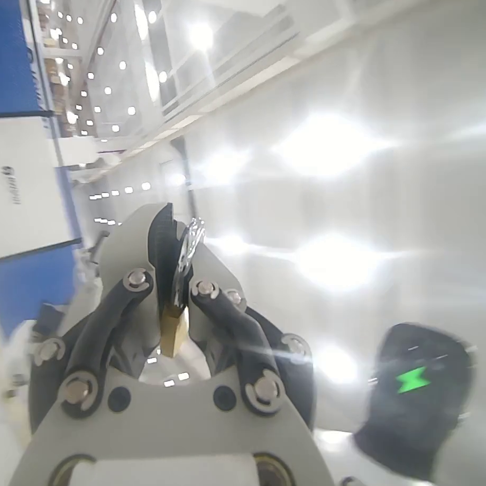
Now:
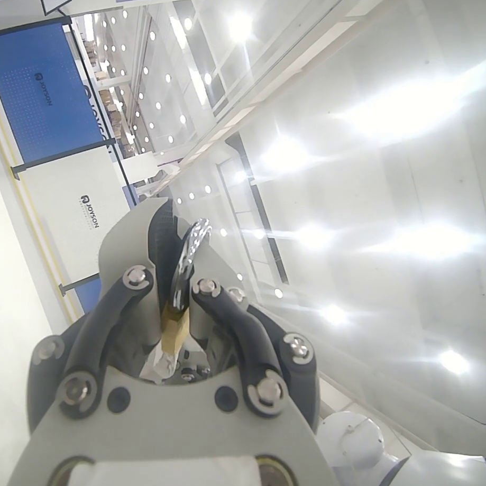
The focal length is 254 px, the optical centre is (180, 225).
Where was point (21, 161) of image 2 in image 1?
out of view
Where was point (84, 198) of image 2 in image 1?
[7, 169]
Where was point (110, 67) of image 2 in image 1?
[61, 37]
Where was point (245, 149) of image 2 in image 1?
[187, 153]
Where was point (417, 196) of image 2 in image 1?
[323, 222]
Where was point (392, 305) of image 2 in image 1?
[292, 313]
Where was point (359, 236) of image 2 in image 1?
[273, 249]
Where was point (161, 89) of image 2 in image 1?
[114, 75]
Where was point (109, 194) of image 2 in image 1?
[38, 171]
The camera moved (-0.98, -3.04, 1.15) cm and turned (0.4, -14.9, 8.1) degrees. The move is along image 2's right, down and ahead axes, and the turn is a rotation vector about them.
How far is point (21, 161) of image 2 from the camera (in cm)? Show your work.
Match in image 1: out of view, so can't triangulate
Depth ≈ 275.5 cm
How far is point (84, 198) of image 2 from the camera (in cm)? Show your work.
Match in image 1: (7, 169)
Lens distortion: too large to triangulate
Depth ≈ 291.6 cm
